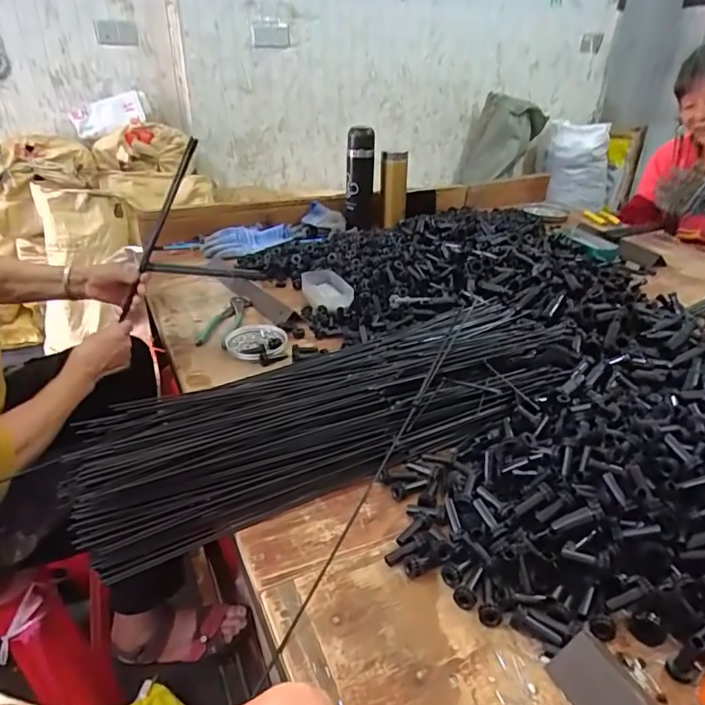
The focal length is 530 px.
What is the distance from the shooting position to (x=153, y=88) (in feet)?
7.21

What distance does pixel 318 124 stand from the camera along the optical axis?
2.64 metres

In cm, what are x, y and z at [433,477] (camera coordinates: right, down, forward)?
(8.2, 12.8, 54.0)

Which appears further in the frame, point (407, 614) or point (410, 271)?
point (410, 271)

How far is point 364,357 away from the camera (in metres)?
0.68

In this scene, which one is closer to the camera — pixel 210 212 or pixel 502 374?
pixel 502 374

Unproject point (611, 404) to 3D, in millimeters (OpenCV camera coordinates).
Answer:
(269, 54, 549)

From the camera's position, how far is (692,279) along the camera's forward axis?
1.00 meters

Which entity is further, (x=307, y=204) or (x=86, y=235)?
(x=86, y=235)

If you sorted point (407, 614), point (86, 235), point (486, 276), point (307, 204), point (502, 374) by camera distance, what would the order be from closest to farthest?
point (407, 614), point (502, 374), point (486, 276), point (307, 204), point (86, 235)

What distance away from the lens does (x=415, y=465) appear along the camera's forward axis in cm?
55.5

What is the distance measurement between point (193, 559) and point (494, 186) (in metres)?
1.25

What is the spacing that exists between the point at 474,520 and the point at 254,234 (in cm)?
84.5

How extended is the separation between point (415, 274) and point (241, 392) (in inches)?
17.01

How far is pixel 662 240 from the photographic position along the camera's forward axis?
116.2 cm

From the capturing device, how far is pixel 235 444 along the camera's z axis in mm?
533

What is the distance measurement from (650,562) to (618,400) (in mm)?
180

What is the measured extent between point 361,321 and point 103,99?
2.06m

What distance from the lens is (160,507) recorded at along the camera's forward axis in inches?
19.02

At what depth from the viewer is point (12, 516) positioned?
70.1 cm

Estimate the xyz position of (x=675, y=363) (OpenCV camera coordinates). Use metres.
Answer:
(0.433, 0.015, 0.707)

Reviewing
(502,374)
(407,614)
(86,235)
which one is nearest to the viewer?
(407,614)

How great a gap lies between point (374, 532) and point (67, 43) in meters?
2.50
